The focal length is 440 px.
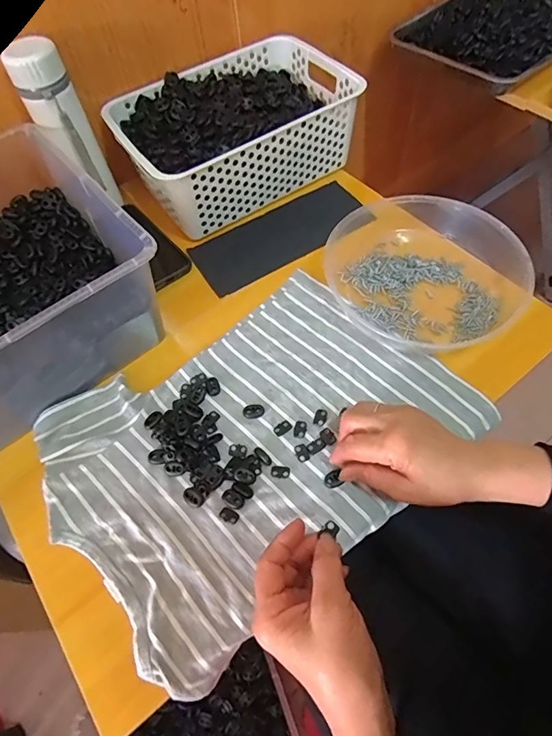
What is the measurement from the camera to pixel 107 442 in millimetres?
462

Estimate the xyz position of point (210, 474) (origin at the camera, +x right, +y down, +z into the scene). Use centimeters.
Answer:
(-6.4, 10.4, 42.8)

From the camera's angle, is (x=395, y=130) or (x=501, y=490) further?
(x=395, y=130)

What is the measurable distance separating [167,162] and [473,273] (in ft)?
1.36

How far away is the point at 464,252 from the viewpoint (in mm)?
564

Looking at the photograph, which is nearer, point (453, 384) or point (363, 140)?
point (453, 384)

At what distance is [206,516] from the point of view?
41.6 centimetres

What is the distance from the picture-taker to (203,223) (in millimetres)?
588

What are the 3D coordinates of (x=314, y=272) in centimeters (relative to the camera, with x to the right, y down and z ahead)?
(4.8, -12.0, 55.2)

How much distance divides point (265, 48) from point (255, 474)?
0.63m

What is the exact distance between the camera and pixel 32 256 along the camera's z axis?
542 millimetres

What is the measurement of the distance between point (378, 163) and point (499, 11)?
0.39 m

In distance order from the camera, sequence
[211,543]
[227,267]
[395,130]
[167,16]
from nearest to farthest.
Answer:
[211,543], [167,16], [227,267], [395,130]

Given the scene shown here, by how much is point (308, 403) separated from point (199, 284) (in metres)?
0.22

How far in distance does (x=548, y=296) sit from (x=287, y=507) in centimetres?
105.7

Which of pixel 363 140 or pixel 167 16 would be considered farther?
pixel 363 140

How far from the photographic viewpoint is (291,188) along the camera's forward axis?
2.068ft

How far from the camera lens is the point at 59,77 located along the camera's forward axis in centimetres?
50.2

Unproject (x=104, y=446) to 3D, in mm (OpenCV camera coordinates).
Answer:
(-179, 83, 459)

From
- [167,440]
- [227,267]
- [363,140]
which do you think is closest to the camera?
[167,440]

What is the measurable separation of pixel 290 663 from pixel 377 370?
292 millimetres

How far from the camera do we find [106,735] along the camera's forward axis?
34.4 centimetres

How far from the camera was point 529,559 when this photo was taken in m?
0.41
